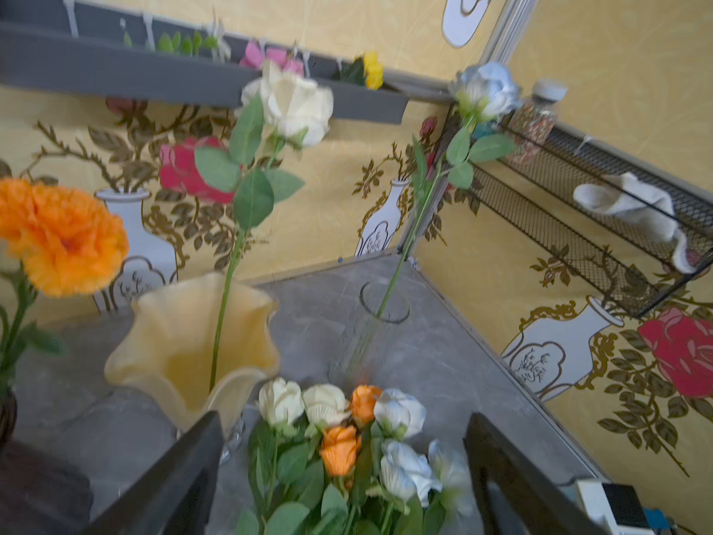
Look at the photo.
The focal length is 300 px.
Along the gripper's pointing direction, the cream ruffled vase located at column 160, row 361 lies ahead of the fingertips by 0.155 meters.
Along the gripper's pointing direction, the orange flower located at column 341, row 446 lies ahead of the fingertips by 0.186 meters.
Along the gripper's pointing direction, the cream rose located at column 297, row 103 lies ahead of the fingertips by 0.230 meters.
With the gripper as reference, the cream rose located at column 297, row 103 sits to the left.
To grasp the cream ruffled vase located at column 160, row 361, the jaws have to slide left.
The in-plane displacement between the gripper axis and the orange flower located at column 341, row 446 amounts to 0.003 meters to the right and 0.299 meters down.
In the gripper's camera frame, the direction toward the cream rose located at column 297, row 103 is up.
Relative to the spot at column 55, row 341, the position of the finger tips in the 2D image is lower.
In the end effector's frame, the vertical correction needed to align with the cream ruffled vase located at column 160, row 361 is 0.126 meters down.
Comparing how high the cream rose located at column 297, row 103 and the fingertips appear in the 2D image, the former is higher.
